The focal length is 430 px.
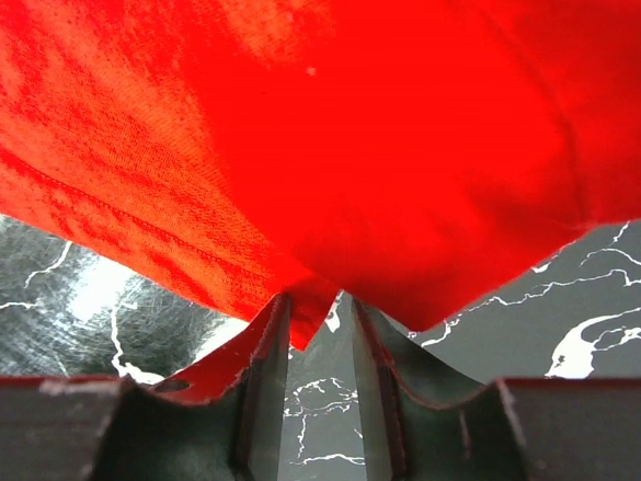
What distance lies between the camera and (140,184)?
134 millimetres

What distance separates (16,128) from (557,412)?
0.153 m

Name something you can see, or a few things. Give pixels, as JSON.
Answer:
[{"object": "red t-shirt", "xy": [298, 123]}]

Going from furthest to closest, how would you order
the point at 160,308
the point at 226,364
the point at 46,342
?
the point at 46,342, the point at 160,308, the point at 226,364

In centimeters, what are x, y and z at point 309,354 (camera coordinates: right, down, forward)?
(-0.4, 4.5, 17.0)

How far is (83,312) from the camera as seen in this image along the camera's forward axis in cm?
17.4

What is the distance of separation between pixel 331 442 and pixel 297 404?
3.0cm

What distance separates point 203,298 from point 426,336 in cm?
8.2

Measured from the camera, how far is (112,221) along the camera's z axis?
0.464 feet

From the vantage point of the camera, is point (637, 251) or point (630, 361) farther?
point (630, 361)

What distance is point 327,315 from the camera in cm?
15.6

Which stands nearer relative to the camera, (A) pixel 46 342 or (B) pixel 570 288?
(B) pixel 570 288

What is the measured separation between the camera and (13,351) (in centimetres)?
19.4

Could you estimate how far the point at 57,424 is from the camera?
0.032 m

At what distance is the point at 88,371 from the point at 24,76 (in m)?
0.132

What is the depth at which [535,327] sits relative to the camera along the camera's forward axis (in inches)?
5.79

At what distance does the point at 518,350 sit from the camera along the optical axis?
6.05 inches

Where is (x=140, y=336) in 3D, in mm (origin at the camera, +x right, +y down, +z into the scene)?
(-74, 40, 177)
